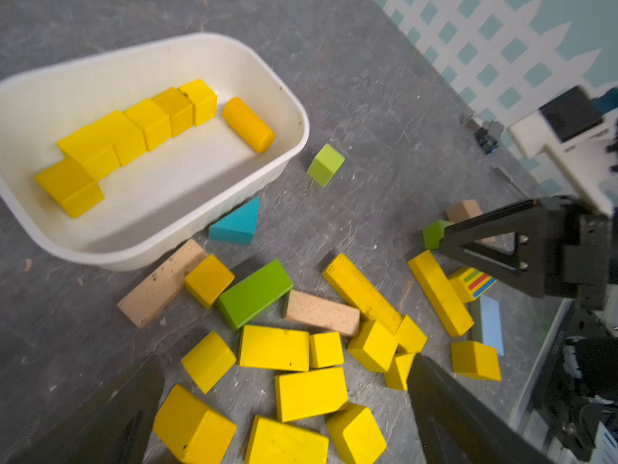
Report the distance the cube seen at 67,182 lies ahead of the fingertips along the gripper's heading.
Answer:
Along the gripper's pointing direction, the cube seen at 67,182 lies ahead of the fingertips by 134mm.
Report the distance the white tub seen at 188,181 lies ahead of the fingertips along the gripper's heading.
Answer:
Along the gripper's pointing direction, the white tub lies ahead of the fingertips by 197mm.
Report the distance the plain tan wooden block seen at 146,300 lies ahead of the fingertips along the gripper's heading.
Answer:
Along the gripper's pointing direction, the plain tan wooden block seen at 146,300 lies ahead of the fingertips by 95mm.
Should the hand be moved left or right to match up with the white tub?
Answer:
To bring the tool in line with the white tub, nudge it left.
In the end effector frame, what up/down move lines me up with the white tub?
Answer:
In the tool frame, the up-or-down offset from the tool line to the white tub is 5mm up.
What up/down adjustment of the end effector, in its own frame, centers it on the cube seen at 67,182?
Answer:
The tool-frame vertical offset from the gripper line to the cube seen at 67,182 comes out to 24mm up.
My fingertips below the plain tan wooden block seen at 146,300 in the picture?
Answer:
Yes.
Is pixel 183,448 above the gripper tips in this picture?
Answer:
No.
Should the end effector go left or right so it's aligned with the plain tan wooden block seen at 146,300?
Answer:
From the hand's current position, the plain tan wooden block seen at 146,300 is to the left.
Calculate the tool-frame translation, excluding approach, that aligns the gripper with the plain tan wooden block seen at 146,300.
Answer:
The alignment correction needed for the plain tan wooden block seen at 146,300 in the gripper frame is 108mm left and 54mm down.
